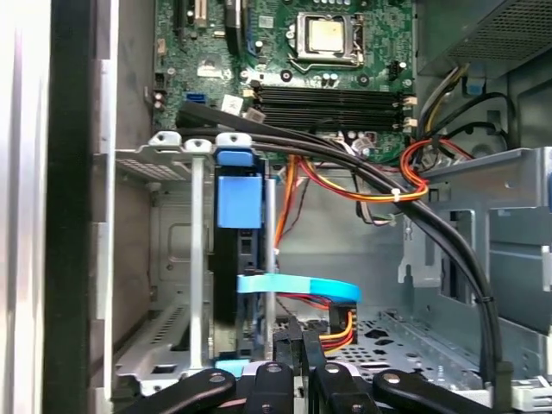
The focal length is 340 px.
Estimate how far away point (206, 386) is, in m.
0.097
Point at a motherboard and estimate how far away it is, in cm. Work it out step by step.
Pixel: (323, 66)
Edge pixels: (154, 81), (412, 81)
Size in pixels = 412 - 154 = 258 px
True size ≈ 24.4 cm
Distance = focal length · true size / size in pixels = 340 · 24.4 / 258 = 32.2 cm
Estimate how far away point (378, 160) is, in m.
0.328
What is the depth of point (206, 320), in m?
0.175
